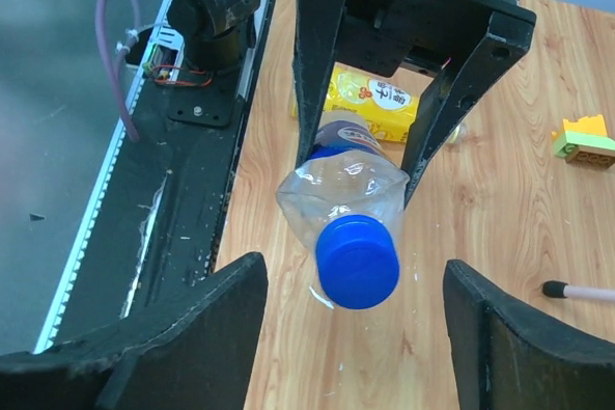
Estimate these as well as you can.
Query: Taking the top-left corner as the origin, which would have the minimum y pixel coordinate, the yellow bottle at pixel (364, 96) or the blue cap at pixel (355, 252)?
Result: the yellow bottle
Query: If a function returns true when its first argument is nearer the camera, does `check(the yellow bottle at pixel (364, 96), the blue cap at pixel (355, 252))` return true?
Result: no
Query: Would the yellow bottle at pixel (364, 96) need a longer hook than the blue cap at pixel (355, 252) to pull it in to the camera?
Result: yes
